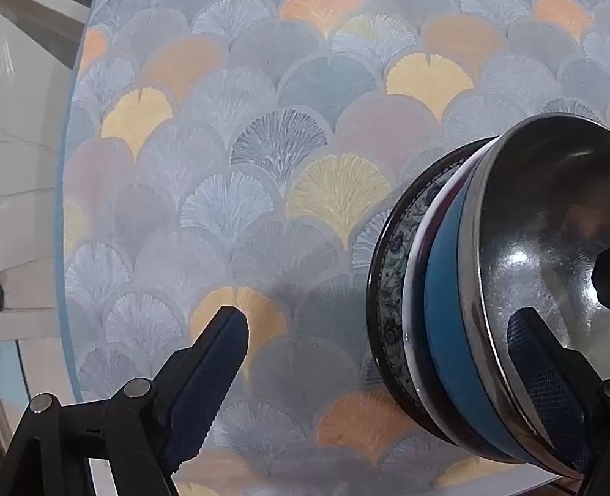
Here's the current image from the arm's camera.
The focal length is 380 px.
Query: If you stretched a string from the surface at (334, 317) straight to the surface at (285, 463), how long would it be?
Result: approx. 99 mm
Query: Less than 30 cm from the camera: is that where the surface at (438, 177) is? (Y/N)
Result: Y
